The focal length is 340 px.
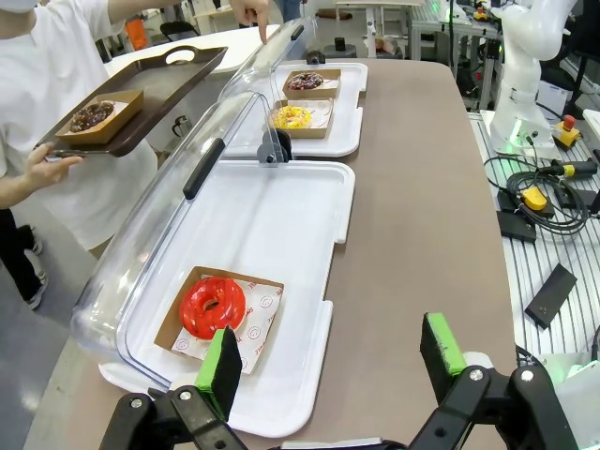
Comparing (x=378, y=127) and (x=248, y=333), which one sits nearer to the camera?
(x=248, y=333)

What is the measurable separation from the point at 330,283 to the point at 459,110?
56.9 centimetres

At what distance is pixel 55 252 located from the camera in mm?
1889

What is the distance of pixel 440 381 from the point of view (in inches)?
4.10

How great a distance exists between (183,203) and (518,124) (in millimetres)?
899

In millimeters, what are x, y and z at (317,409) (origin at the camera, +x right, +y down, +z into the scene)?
(21, 209, 358)

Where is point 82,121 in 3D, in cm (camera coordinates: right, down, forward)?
(-38.4, -19.1, 49.7)

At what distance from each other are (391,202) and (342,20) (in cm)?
485.9

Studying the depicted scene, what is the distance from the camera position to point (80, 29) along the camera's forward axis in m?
0.539

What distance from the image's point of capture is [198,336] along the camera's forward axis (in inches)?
16.06

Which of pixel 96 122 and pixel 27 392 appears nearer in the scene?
pixel 96 122

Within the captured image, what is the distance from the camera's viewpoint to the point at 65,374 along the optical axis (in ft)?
4.307

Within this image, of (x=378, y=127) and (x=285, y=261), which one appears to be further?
(x=378, y=127)

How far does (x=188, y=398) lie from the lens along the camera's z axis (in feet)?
0.310

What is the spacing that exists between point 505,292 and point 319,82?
2.188ft

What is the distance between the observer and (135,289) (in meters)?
0.277

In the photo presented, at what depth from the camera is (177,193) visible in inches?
13.31

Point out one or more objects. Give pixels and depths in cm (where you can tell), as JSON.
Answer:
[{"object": "raised clear lid", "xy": [203, 169]}, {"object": "cardboard boat", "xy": [172, 322], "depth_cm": 43.2}, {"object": "red-glazed donut", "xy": [214, 307], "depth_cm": 43.2}]
